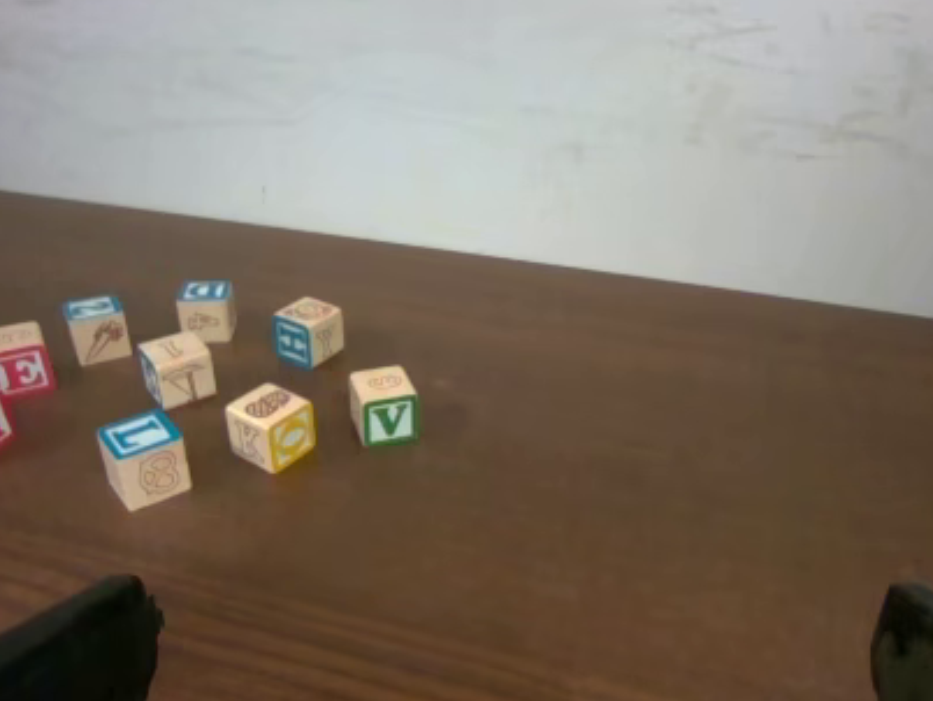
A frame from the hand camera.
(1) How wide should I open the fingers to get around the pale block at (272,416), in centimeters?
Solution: 4.6 centimeters
